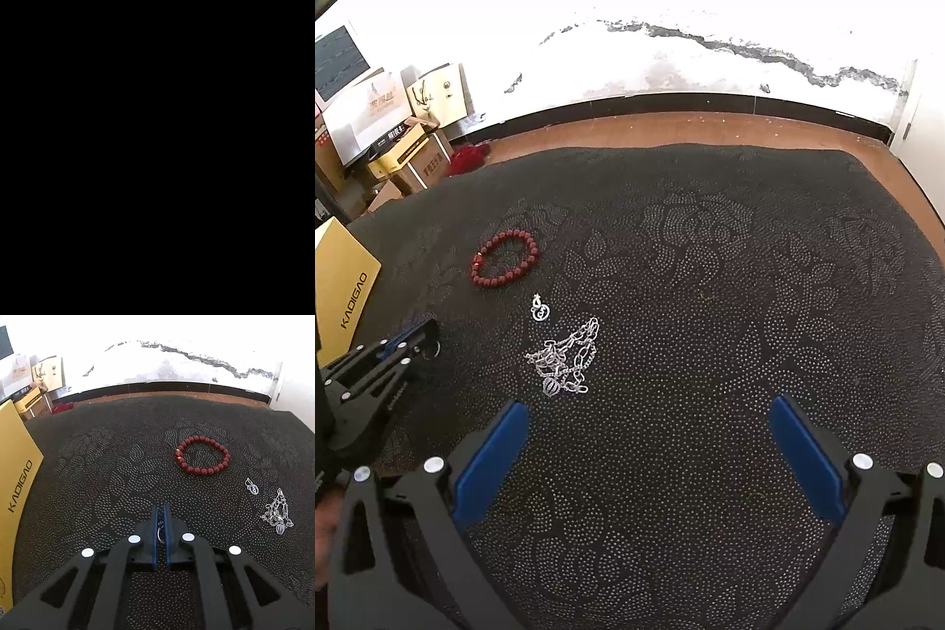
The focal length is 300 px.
Work out how much farther point (780, 142) lies from the camera than point (836, 153) does. Tell me briefly.
=> Around 28.2 inches, I think.
does point (595, 543) sit closer to the lens than the small silver pendant seen at (541, 310) does
Reply YES or NO.
=> YES
Assess if point (460, 408) is at a larger distance from the camera than point (727, 412). Reply YES or NO.
=> YES
How far does point (595, 543) sit from the small silver pendant seen at (541, 310)? Tell me briefly.
=> Best guess: 6.4 inches.
Is it point (684, 247) or point (880, 460) that's closer to the camera? Tell me briefly.
=> Point (880, 460), it seems.
distance point (684, 247) and point (836, 153)
Tell me briefly.
=> 10.5 inches or so.
Say how far point (880, 460) is from point (780, 142). Tell me briefly.
=> Roughly 50.4 inches in a straight line.
